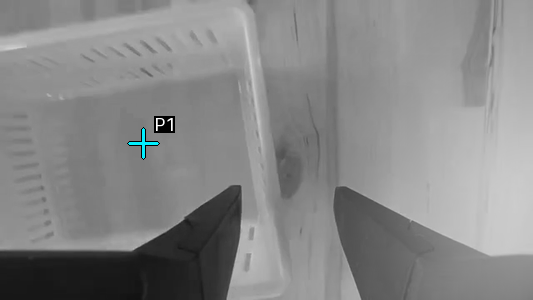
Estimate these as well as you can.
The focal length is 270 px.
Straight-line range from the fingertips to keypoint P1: 10.3 cm.
